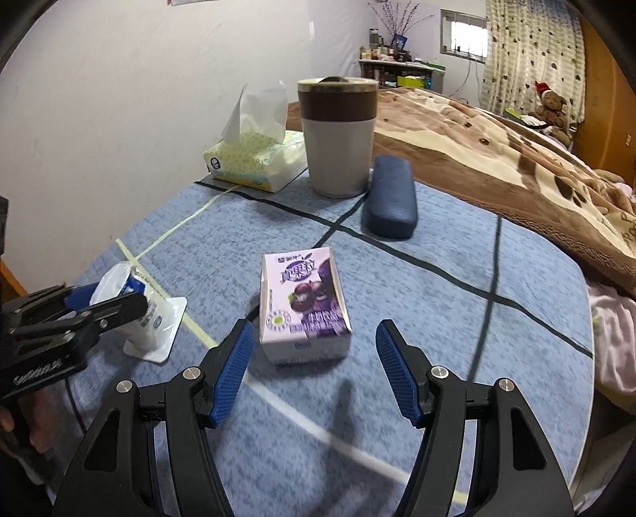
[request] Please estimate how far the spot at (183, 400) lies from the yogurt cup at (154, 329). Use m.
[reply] 0.130
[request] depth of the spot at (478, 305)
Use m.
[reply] 0.171
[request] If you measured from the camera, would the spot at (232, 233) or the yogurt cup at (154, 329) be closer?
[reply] yogurt cup at (154, 329)
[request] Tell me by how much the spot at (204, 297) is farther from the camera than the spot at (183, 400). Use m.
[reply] 0.141
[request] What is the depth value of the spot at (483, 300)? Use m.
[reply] 0.174
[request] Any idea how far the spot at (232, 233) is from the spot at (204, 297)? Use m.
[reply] 0.085
